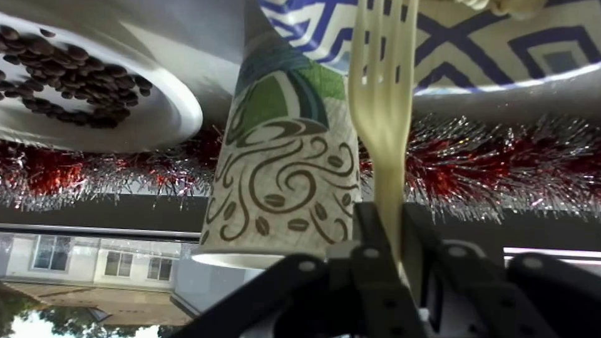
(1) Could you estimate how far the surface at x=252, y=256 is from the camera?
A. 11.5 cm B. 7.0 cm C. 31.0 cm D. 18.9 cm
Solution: D. 18.9 cm
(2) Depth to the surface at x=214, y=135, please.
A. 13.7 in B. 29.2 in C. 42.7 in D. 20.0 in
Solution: A. 13.7 in
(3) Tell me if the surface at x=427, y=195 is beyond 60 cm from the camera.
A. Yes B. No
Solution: B. No
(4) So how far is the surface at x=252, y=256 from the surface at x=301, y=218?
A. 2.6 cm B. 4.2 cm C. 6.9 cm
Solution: A. 2.6 cm
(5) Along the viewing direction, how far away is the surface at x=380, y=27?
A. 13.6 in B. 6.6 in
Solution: B. 6.6 in
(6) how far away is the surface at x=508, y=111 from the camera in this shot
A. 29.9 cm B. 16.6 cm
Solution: A. 29.9 cm
